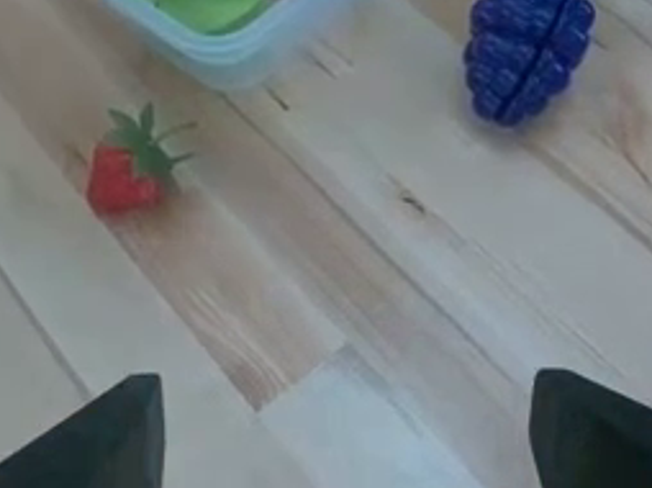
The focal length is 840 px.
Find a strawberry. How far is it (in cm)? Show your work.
Pixel: (132, 165)
Opposite edges: (115, 213), (153, 126)
Apparent size = √((153 - 115)² + (213 - 126)²) = 95 px
Actual size ≈ 3.8 cm
Distance from the camera = focal length × actual size / apparent size = 840 × 3.8 / 95 = 33.6 cm
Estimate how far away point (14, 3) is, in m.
0.410
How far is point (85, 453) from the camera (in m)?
0.080
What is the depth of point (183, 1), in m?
0.344
